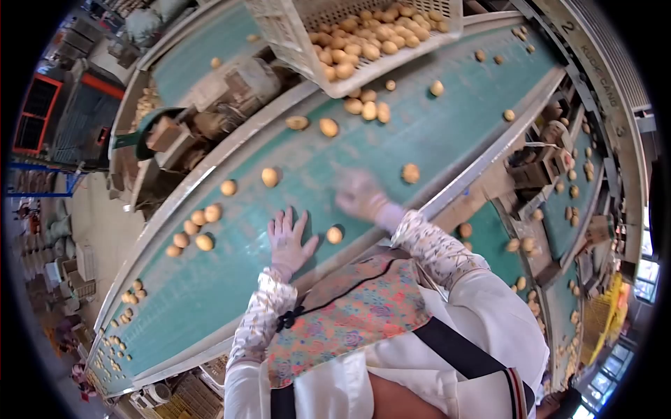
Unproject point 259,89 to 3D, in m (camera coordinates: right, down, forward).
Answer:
(-0.198, -0.310, 0.469)

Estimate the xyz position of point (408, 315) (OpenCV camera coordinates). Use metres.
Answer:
(0.086, 0.126, 0.225)

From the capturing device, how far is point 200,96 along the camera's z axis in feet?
1.263

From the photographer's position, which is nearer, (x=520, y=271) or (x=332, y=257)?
(x=332, y=257)

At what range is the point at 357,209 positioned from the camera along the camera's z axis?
1.542ft

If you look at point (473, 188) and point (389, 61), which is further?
point (473, 188)

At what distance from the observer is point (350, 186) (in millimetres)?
475

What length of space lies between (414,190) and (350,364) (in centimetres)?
48.2

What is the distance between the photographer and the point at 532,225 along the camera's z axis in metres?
0.687

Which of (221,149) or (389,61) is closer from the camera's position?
(389,61)

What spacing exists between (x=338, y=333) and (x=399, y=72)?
26.79 inches

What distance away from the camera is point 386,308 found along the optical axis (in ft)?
0.809

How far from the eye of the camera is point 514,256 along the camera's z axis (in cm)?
75.1

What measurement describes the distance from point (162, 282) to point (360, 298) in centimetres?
71.2

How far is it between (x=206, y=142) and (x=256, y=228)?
291mm

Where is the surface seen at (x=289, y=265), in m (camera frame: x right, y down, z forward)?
(-0.105, 0.125, 0.464)

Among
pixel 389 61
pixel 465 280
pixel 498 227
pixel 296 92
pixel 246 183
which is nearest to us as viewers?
pixel 465 280

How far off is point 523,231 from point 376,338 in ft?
3.198

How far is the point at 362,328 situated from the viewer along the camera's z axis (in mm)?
227

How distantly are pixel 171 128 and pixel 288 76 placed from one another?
39.7cm

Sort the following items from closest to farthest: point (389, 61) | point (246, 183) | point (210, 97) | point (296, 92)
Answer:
point (210, 97)
point (389, 61)
point (296, 92)
point (246, 183)

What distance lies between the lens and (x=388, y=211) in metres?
0.443

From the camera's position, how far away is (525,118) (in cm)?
55.2
